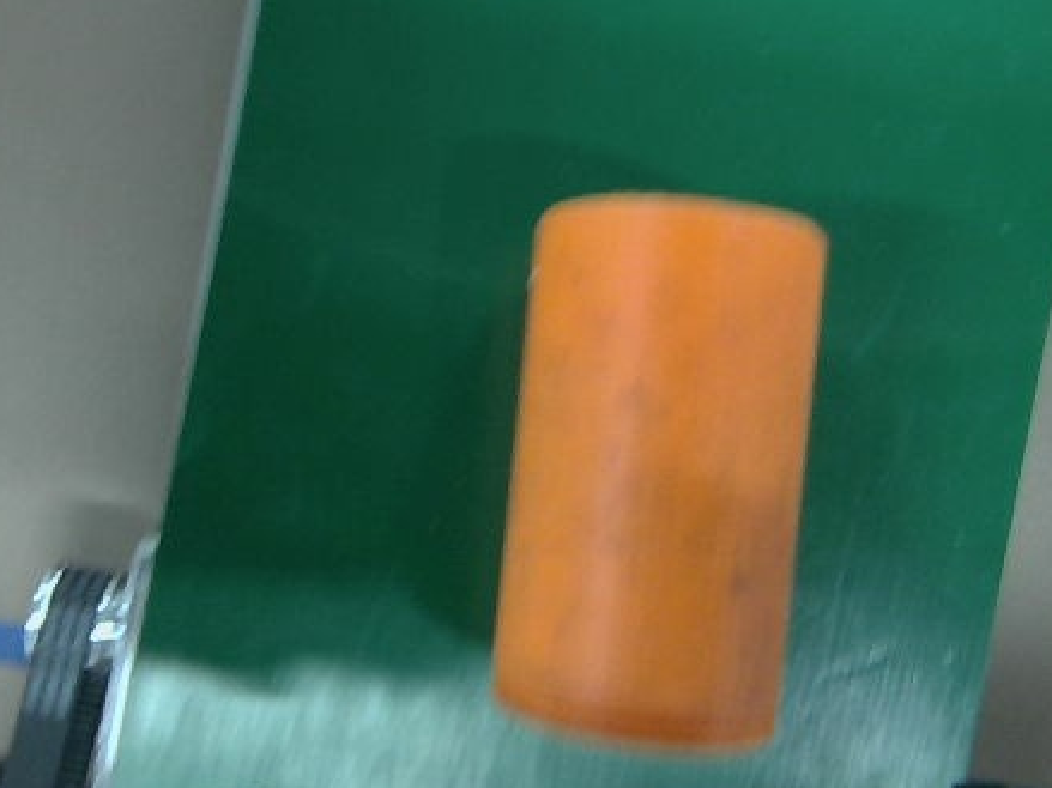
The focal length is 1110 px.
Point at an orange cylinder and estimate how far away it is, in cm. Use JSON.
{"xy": [674, 317], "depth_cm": 16.6}
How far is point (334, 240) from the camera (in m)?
0.19
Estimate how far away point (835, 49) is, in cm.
19.7
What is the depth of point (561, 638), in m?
0.17
